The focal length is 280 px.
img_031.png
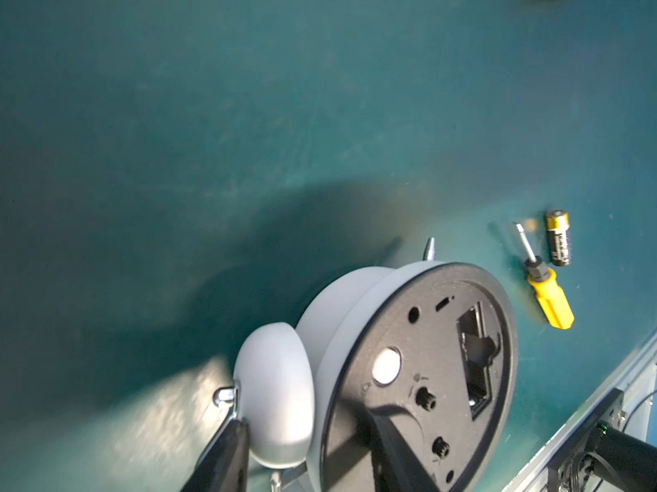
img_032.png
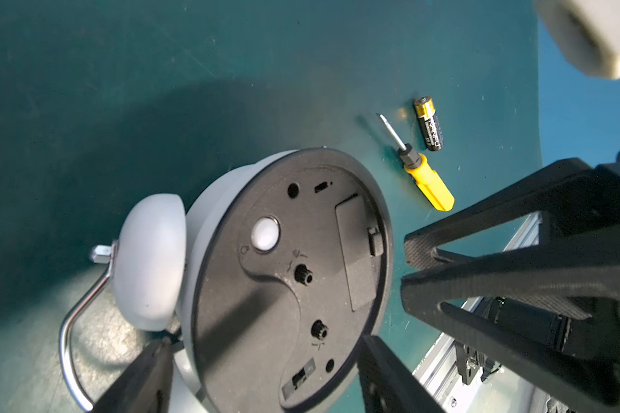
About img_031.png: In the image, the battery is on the right.
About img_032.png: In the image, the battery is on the right.
